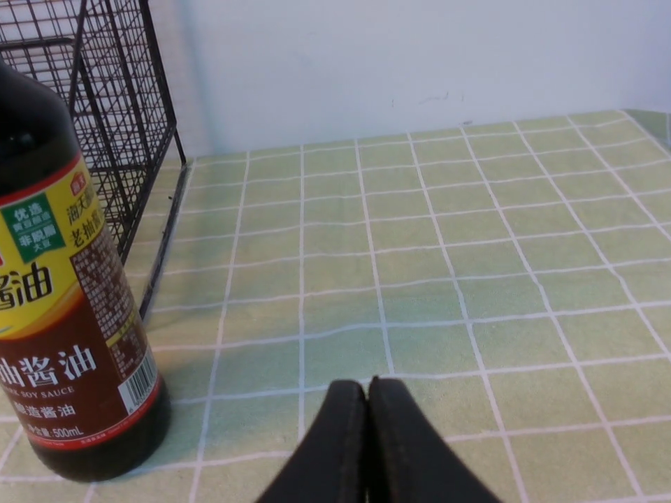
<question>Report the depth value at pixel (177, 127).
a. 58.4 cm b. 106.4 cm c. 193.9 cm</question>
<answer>a</answer>
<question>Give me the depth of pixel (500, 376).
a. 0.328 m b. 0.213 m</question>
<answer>a</answer>
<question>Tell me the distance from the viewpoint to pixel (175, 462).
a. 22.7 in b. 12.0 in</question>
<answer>b</answer>
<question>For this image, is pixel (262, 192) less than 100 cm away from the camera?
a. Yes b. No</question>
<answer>a</answer>
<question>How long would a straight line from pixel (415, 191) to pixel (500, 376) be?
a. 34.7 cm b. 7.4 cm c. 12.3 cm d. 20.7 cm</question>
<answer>d</answer>
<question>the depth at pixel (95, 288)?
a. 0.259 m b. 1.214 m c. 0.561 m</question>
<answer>a</answer>
